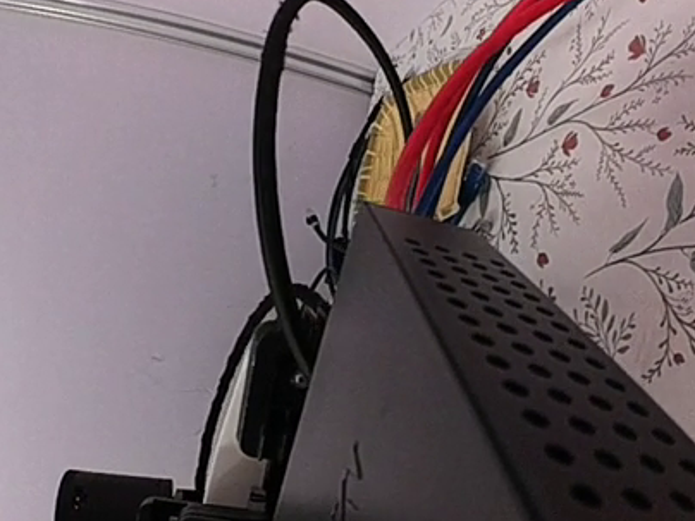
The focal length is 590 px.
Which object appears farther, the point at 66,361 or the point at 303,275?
the point at 303,275

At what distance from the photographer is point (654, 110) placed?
0.272m

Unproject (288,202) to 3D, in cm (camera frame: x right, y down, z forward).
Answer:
(-8.1, -8.0, 80.0)

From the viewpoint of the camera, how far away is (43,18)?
2.286ft

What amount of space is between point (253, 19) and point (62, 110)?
0.280 m

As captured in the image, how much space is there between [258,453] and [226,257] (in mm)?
595

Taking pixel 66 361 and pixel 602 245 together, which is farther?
pixel 66 361

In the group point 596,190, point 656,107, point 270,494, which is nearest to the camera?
point 270,494

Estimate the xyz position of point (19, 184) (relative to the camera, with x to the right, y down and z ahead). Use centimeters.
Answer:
(-42.7, -10.5, 68.2)

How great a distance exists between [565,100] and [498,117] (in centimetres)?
8.3

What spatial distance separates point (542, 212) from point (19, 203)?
0.640m

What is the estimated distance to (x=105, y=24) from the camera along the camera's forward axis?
0.721 meters

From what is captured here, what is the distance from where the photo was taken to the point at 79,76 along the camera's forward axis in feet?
2.341

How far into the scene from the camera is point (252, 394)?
190 millimetres

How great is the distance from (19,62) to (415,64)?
0.525 m

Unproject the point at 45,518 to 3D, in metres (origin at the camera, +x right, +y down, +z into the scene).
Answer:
(-0.412, 0.341, 0.666)

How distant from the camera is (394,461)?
0.061m

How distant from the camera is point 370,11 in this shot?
25.81 inches

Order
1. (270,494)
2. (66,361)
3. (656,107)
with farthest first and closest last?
1. (66,361)
2. (656,107)
3. (270,494)

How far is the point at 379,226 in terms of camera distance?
0.310 feet

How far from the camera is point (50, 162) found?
69.8 centimetres

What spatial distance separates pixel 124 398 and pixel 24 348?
0.149 meters

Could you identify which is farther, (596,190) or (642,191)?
(596,190)
